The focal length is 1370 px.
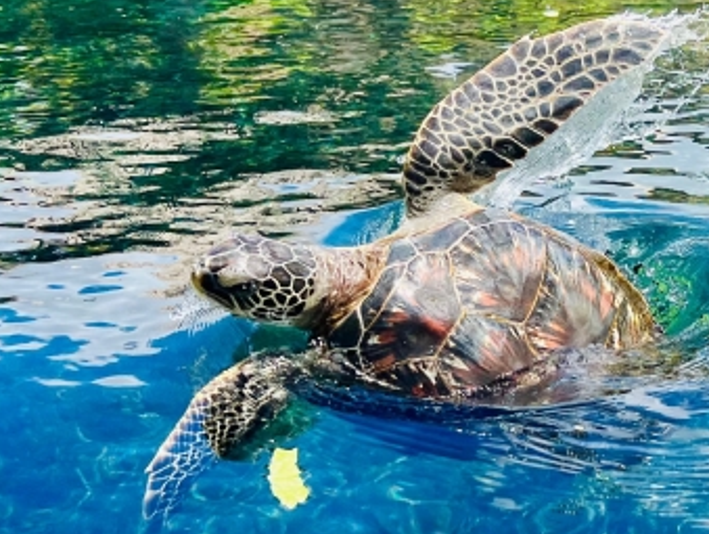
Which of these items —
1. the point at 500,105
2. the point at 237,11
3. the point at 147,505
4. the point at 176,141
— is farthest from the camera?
the point at 237,11

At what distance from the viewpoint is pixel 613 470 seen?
3.33m

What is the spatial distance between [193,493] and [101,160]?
2.69 m

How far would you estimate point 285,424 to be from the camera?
375 cm

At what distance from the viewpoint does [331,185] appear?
17.5ft

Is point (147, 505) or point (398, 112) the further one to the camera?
point (398, 112)

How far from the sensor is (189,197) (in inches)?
208

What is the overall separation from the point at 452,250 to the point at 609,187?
155cm

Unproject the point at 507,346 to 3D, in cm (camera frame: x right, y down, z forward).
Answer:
(42, 22, 374)

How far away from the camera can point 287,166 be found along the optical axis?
5601 mm

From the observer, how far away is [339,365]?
3.82 metres

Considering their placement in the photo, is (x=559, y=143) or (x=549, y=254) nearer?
(x=549, y=254)

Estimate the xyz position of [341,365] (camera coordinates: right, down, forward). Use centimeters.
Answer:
(-3, 27, 382)

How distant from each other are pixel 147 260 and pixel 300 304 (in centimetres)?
111

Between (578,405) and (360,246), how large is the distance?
1010mm

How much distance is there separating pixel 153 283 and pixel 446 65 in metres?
2.85

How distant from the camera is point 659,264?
457cm

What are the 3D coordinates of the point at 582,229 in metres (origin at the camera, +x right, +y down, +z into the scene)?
(0.81, -0.13, 4.81)

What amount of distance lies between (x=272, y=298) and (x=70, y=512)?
75 cm

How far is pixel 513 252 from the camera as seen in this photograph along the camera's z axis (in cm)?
383

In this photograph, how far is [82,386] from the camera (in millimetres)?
3899

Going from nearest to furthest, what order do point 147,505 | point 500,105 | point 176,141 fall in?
1. point 147,505
2. point 500,105
3. point 176,141

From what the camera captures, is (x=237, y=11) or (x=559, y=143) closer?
(x=559, y=143)
